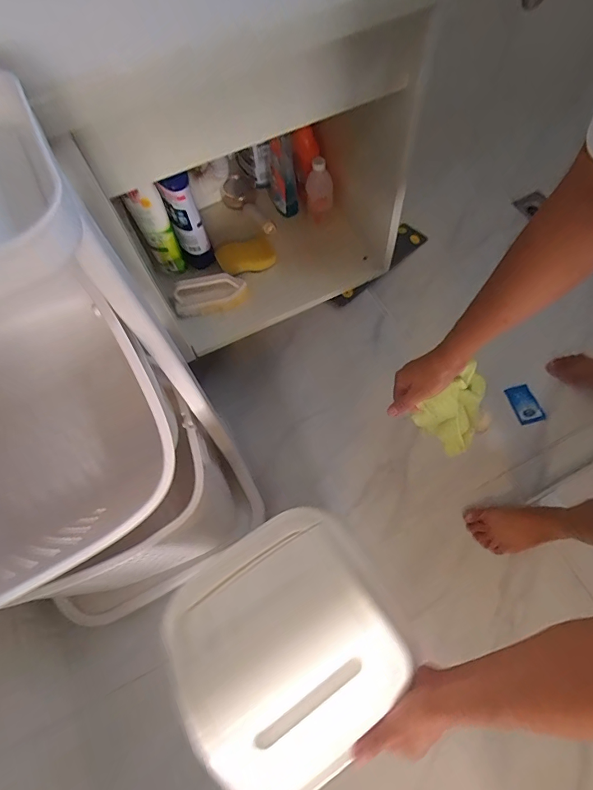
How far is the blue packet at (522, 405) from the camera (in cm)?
97.9
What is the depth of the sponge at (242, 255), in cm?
82.6
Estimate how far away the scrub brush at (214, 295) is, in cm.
77.4
